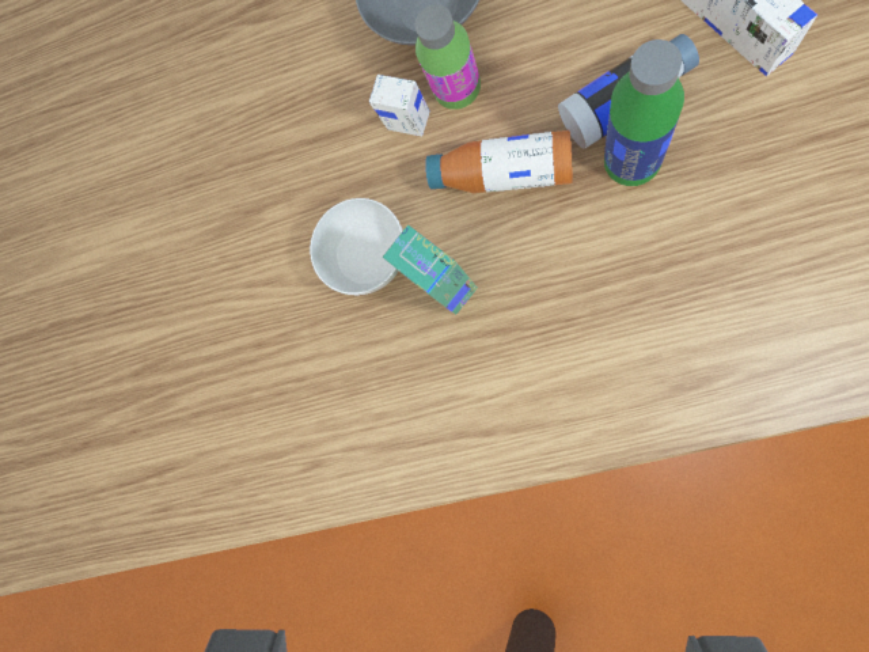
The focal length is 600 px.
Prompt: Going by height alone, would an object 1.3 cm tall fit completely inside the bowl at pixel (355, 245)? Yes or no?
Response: Yes

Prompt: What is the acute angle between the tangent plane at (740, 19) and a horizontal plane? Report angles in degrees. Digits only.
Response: 90

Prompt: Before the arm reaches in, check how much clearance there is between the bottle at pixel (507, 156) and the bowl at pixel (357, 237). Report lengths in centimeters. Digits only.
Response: 4.0

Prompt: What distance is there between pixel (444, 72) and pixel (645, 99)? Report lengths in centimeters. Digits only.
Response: 18.2

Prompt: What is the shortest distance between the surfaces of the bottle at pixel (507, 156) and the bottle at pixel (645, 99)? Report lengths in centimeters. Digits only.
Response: 2.8

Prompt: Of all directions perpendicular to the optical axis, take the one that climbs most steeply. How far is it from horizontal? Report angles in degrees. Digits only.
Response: 15

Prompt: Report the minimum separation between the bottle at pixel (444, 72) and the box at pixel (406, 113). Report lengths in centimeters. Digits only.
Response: 1.2

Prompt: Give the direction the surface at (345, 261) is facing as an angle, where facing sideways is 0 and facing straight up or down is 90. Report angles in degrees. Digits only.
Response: 89

